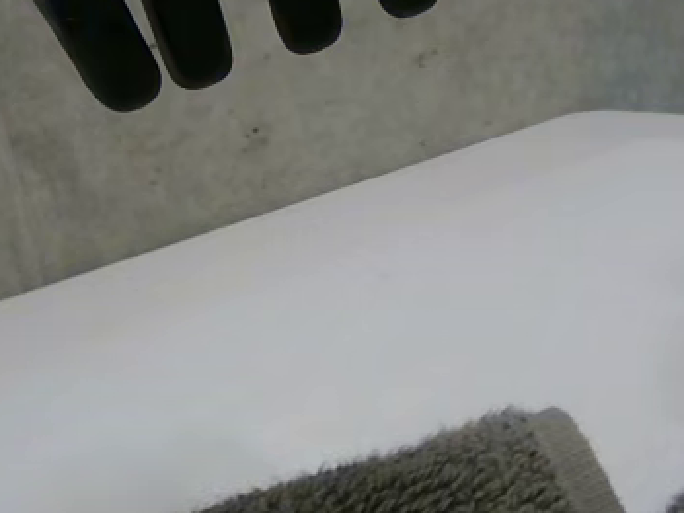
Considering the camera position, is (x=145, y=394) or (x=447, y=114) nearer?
(x=145, y=394)

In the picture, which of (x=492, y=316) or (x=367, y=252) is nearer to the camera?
(x=492, y=316)

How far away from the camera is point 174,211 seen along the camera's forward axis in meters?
0.673

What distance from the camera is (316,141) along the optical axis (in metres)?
0.735

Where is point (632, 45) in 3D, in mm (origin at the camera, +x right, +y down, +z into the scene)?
(377, -273, 954)

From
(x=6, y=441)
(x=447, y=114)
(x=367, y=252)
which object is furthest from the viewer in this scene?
(x=447, y=114)

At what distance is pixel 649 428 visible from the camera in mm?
301

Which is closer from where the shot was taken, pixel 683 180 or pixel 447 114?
pixel 683 180

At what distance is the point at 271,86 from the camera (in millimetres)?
698

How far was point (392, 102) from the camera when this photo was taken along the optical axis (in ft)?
2.539

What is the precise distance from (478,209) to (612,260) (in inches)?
6.57

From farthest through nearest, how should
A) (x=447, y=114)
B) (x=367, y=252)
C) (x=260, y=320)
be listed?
1. (x=447, y=114)
2. (x=367, y=252)
3. (x=260, y=320)

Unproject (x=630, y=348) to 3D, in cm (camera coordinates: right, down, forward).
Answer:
(13.9, 4.4, 36.4)

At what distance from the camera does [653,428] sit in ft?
0.985

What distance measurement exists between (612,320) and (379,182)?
0.394m

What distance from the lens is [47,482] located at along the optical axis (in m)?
0.355

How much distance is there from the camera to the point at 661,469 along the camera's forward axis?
276mm

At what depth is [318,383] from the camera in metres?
0.388

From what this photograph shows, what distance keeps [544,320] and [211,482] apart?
18.9 cm

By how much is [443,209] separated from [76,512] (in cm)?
39.0

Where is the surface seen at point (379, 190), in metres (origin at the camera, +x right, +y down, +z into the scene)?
(0.036, -0.063, 0.725)

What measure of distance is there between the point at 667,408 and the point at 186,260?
408mm

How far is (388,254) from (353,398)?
196mm
